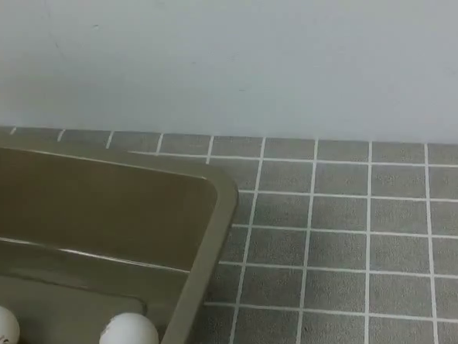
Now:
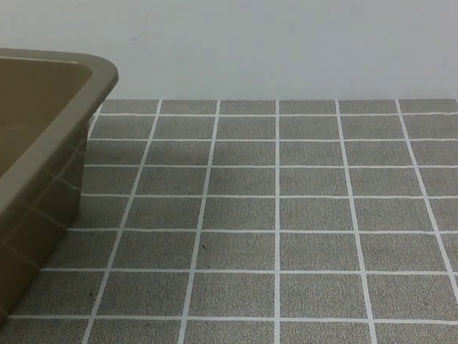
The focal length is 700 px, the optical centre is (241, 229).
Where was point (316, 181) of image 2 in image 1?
[402, 254]
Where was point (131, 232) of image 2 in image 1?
[246, 309]
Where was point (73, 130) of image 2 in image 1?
[209, 281]
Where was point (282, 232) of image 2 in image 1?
[371, 316]
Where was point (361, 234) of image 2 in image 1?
[439, 322]
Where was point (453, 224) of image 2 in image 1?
out of view
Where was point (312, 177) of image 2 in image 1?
[399, 247]
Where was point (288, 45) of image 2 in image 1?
[383, 99]
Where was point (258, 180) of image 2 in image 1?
[351, 249]
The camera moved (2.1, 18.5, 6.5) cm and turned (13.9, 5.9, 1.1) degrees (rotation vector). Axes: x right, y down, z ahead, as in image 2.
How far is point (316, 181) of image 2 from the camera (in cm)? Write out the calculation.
Same point in image 1: (402, 254)
Lens distortion: small
With the camera's turn undone = (402, 254) rotated by (-13.9, -5.9, -1.1) degrees = (334, 424)
Shift in y = 424 - 181 = 243 px
Pixels from centre = 424 - 229 = 195 px
Depth = (focal length · move down - pixels from centre · move ahead) / shift = (700 · 18.5 - 195 · 6.5) / 243 = (12950 - 1267.5) / 243 = 11682.5 / 243 = 48.1 cm
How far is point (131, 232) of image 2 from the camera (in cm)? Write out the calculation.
Same point in image 1: (246, 309)
Lens distortion: small
With the camera's turn undone = (246, 309) rotated by (-13.9, -5.9, -1.1) degrees = (175, 491)
Shift in y = 491 - 232 = 259 px
Pixels from centre = 491 - 229 = 262 px
Depth = (focal length · move down - pixels from centre · move ahead) / shift = (700 · 18.5 - 262 · 6.5) / 259 = (12950 - 1703) / 259 = 11247 / 259 = 43.4 cm
